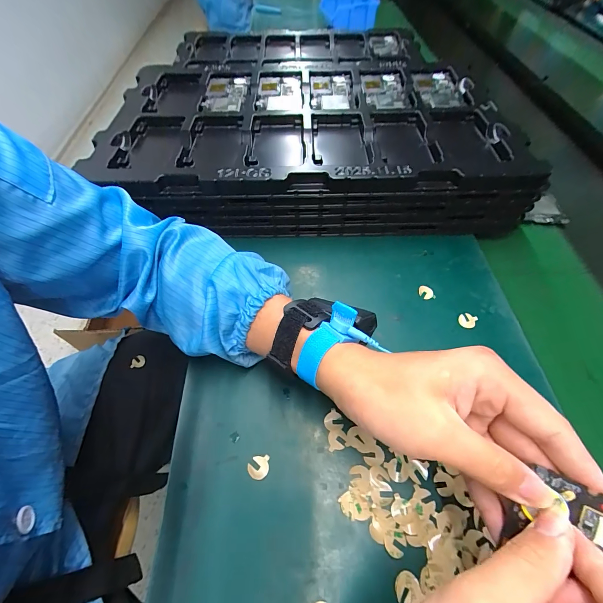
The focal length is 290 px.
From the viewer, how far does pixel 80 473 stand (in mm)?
391

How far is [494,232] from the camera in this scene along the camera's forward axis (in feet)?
1.324

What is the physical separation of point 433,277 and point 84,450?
51.4 centimetres

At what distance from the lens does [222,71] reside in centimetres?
50.9

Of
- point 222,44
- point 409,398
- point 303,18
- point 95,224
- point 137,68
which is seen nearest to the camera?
point 409,398

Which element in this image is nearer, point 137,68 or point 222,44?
point 137,68

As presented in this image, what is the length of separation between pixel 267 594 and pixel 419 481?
140 mm

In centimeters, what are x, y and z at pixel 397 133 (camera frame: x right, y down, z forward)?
(14.8, -25.8, 45.2)

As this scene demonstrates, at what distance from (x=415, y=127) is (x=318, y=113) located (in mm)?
146

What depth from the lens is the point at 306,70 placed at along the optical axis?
0.508 meters

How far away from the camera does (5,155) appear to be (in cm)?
20.1

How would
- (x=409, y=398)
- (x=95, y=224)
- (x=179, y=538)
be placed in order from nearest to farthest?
1. (x=409, y=398)
2. (x=179, y=538)
3. (x=95, y=224)

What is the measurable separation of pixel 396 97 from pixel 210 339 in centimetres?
48.2

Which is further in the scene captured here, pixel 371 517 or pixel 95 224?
pixel 95 224

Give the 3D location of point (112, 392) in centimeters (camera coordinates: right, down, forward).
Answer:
(-26.8, 12.9, 41.5)

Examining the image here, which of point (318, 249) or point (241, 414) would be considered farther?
point (318, 249)

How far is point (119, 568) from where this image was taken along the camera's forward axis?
364 millimetres

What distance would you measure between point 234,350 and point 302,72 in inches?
20.31

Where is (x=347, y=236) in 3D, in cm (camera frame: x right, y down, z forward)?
(6.4, -9.0, 40.7)

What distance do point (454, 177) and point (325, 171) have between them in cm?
14.9

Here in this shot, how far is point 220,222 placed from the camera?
0.384 metres

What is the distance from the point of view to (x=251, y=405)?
28.1 cm

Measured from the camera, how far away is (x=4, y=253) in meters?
0.207
